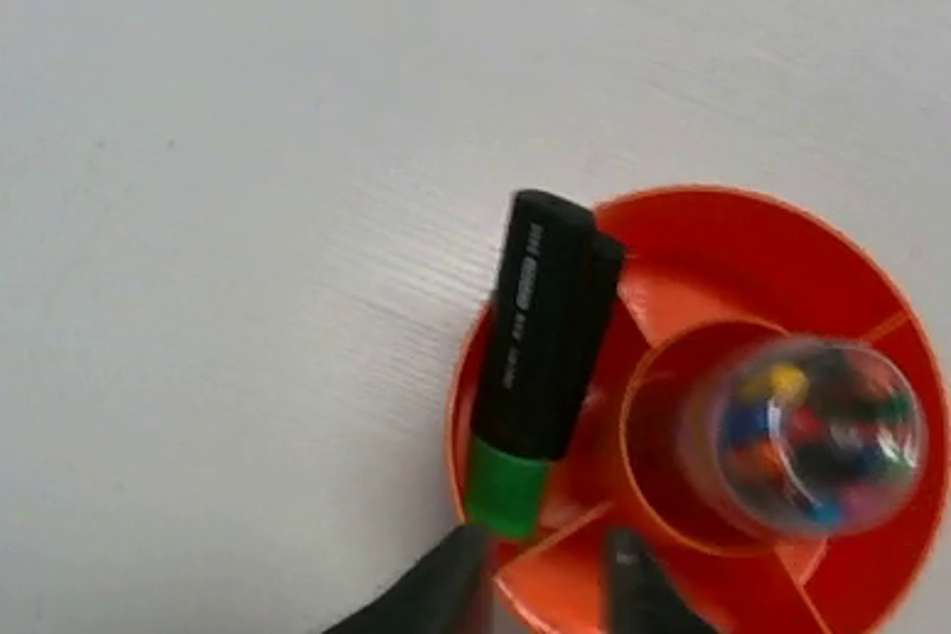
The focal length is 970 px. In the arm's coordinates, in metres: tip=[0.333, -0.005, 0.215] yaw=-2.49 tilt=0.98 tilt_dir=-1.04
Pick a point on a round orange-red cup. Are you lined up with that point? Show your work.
Round orange-red cup: at (731, 269)
Going straight down, the gripper lands at: (469, 530)
Offset right in the image ≈ 0.088 m
Offset up in the image ≈ 0.092 m
Image right, in the arm's axes = (cos(yaw), sin(yaw)) = (cos(-2.49), sin(-2.49)) = (-0.795, -0.606)
Image up, in the arm's axes = (-sin(yaw), cos(yaw)) = (0.606, -0.795)
Move = offset right × image right + offset up × image up = 0.088 × (-0.795, -0.606) + 0.092 × (0.606, -0.795) = (-0.014, -0.126) m
New position = tip + move = (0.333, -0.005) + (-0.014, -0.126) = (0.319, -0.131) m
Distance to move = √((-0.014)² + (-0.126)²) = 0.127 m
Lined up (within 0.02 m)? 0.127 ≥ 0.02, so no
